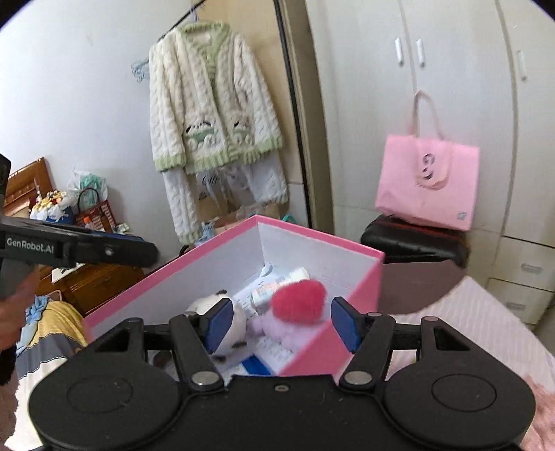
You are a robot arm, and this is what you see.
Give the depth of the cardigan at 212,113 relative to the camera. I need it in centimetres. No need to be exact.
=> 88 cm
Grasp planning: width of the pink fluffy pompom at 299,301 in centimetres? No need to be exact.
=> 6 cm
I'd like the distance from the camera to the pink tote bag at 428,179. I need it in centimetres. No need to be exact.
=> 66 cm
